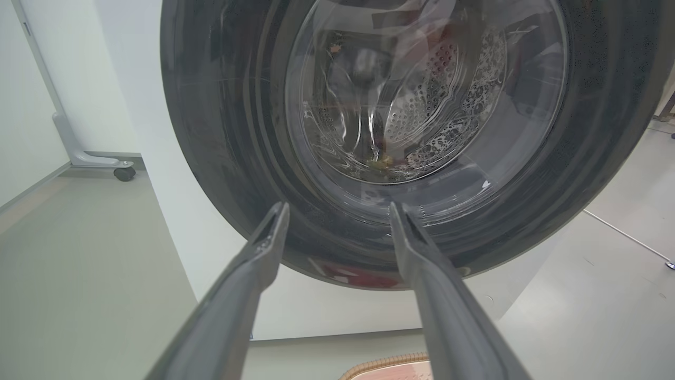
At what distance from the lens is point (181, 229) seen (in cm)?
34.0

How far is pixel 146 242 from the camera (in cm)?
66.4

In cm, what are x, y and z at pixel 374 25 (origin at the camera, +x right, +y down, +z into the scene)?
(3.2, -16.2, 23.0)

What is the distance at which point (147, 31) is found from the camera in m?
0.209

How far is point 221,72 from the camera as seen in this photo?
8.40 inches

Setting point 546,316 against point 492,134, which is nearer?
point 492,134

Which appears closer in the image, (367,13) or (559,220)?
(367,13)

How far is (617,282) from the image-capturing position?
0.764 metres

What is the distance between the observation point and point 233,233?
350 mm

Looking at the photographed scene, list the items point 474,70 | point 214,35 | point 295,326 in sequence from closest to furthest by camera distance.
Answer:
point 214,35
point 474,70
point 295,326

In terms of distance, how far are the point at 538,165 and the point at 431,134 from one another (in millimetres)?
138

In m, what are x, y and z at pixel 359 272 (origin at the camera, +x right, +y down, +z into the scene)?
(0.029, 0.100, 0.362)

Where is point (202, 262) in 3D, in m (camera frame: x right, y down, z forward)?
(-0.204, 0.090, 0.379)

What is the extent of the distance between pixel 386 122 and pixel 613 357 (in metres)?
0.801

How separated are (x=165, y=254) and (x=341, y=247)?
539 mm

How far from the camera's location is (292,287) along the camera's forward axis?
16.45 inches

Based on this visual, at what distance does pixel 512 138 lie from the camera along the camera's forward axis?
0.317 metres

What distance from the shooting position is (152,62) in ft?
0.726

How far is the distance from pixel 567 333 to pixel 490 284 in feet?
1.163

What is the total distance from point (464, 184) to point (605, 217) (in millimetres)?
1219

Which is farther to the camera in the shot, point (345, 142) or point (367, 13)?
point (345, 142)

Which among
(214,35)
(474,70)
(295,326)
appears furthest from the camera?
(295,326)

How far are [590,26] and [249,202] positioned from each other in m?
0.380
